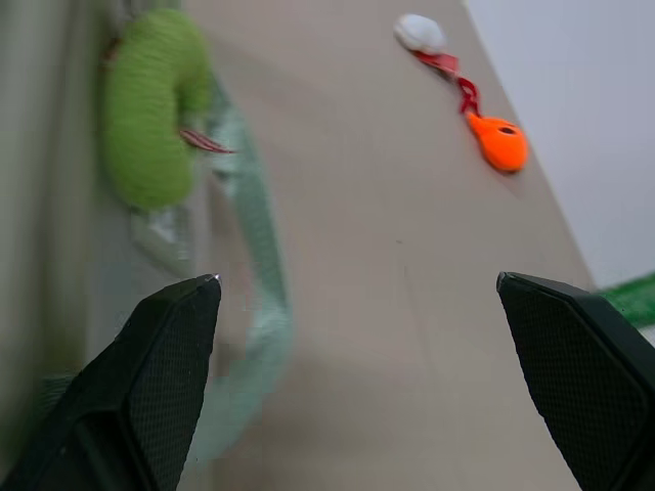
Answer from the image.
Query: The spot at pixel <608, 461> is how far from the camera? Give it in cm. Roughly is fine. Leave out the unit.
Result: 6
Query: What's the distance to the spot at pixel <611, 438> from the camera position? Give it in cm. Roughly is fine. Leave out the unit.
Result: 6
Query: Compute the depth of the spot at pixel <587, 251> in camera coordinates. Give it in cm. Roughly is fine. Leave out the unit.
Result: 58
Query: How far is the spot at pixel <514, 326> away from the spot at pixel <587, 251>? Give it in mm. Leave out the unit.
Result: 597
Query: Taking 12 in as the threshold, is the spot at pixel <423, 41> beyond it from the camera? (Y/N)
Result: Y
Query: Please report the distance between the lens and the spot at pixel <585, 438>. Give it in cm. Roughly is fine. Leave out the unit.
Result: 7
